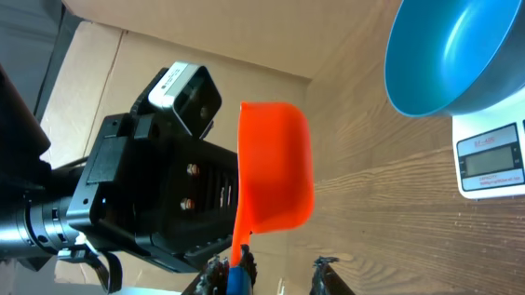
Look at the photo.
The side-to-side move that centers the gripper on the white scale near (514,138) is 8.5 in to the right.
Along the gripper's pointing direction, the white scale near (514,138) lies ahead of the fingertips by 7.3 in.
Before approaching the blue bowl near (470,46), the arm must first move 8.1 in to the right and 2.1 in up.
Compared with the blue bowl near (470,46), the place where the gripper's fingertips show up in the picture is lower.
